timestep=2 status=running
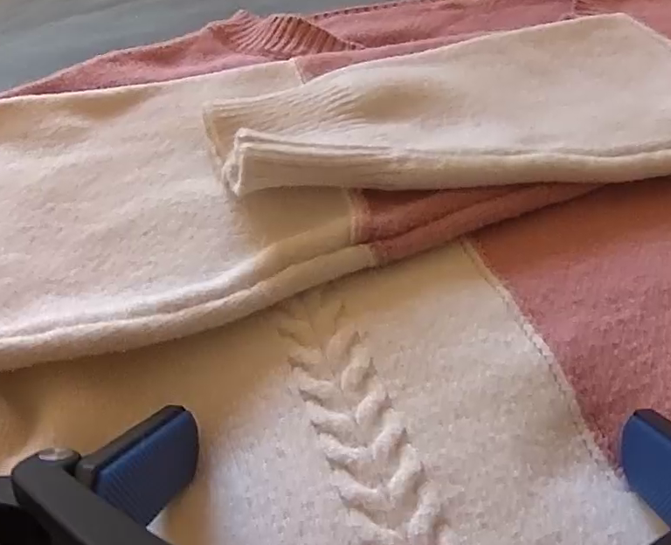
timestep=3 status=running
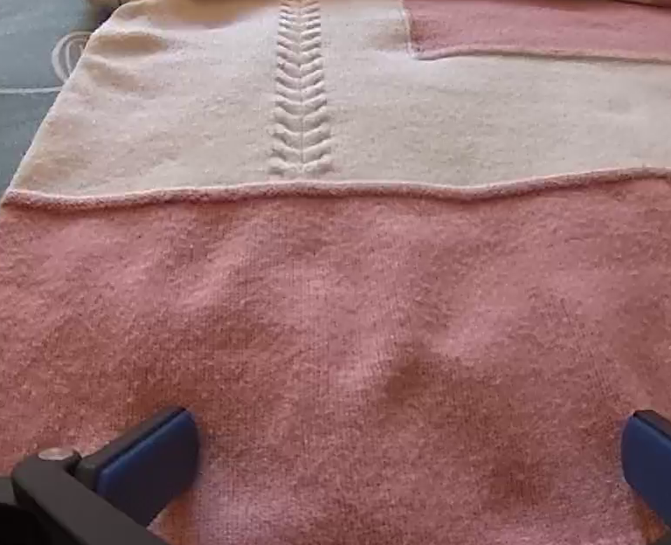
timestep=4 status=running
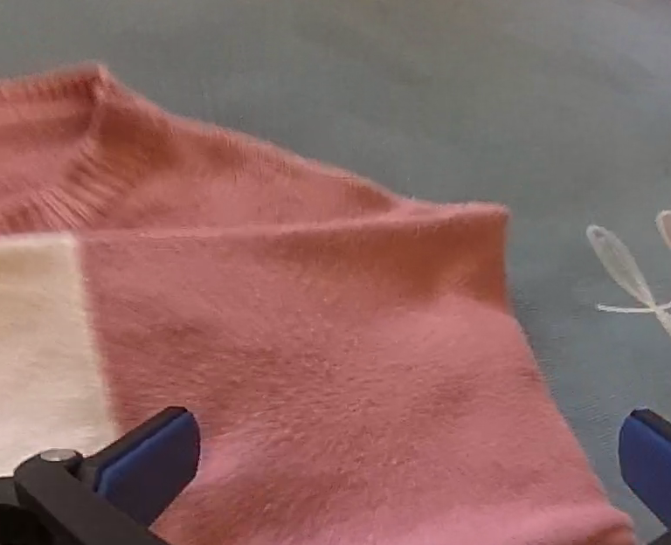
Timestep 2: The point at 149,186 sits 0.20 meters from the camera.
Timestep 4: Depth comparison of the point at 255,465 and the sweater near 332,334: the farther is the sweater near 332,334.
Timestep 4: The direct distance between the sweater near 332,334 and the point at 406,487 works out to 0.05 meters.
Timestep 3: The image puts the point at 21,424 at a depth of 0.15 meters.
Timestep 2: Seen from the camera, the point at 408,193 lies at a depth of 0.19 meters.
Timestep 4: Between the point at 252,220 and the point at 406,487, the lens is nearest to the point at 406,487.
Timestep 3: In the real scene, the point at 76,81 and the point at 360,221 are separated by 0.14 meters, point to point.
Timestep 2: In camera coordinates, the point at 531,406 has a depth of 0.15 meters.
